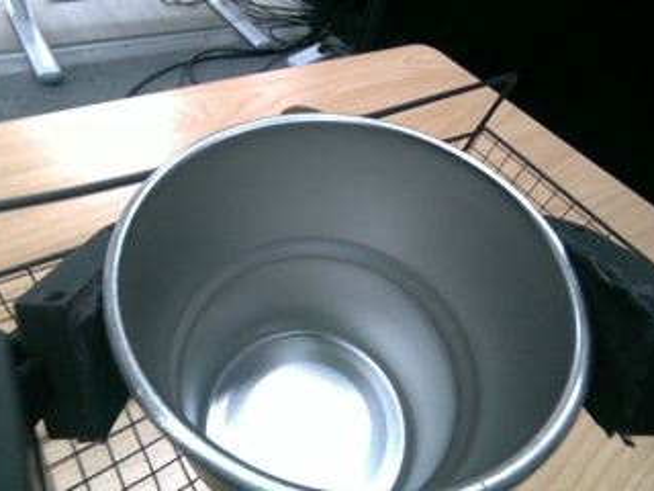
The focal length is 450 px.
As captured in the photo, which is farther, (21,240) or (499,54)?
(499,54)

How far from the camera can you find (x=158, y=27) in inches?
65.66

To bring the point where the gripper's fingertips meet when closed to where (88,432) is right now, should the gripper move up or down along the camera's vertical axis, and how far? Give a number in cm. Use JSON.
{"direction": "down", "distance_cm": 2.9}

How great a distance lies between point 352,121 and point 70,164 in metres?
0.288

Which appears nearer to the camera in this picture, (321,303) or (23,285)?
(321,303)

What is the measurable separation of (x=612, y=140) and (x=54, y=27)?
5.745ft

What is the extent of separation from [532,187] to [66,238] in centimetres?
37.8

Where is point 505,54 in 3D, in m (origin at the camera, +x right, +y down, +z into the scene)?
(0.437, -0.468, 1.096)

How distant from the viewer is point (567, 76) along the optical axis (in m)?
0.964

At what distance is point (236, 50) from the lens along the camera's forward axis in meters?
1.670

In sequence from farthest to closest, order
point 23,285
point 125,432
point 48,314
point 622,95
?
point 622,95, point 23,285, point 125,432, point 48,314

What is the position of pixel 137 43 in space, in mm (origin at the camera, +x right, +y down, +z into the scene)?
(-689, -734, 1587)

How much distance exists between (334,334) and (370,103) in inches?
14.33

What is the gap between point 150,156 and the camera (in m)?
0.335

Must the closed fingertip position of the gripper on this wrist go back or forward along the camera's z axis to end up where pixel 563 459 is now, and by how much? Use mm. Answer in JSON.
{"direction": "forward", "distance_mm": 138}

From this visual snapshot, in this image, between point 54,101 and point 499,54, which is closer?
point 499,54

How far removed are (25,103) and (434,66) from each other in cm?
128.5

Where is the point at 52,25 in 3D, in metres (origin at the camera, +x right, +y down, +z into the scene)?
(-0.974, -0.779, 1.529)

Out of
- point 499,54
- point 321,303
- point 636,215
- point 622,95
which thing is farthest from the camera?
point 499,54

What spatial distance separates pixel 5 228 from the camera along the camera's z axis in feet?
0.884

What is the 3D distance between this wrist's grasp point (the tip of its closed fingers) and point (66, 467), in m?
0.179

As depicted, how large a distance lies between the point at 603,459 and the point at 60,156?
403 mm

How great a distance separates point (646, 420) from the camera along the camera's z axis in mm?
73

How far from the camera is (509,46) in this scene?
42.50 inches

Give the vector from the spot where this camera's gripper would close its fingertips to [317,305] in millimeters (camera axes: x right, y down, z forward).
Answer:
(-9, 15, 10)

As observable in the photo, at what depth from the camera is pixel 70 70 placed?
4.635 ft

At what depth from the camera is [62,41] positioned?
148.7 cm
